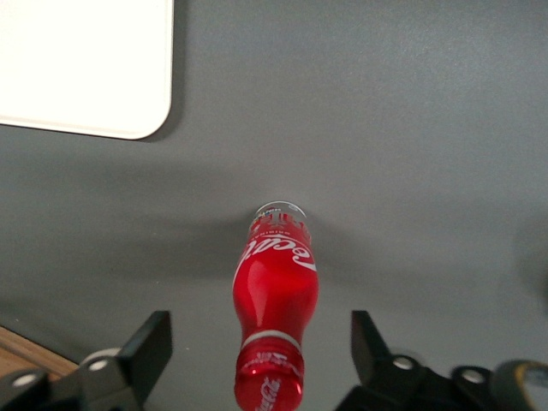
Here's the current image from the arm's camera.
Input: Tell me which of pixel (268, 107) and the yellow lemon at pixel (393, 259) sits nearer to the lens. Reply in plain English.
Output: I can't see the yellow lemon here.
Input: coke bottle visible?
Output: Yes
Input: Pixel (210, 392) and the pale tray at pixel (95, 69): distance? No need to be exact. Reply in plain English.
Output: The distance separating pixel (210, 392) and the pale tray at pixel (95, 69) is roughly 33 cm.
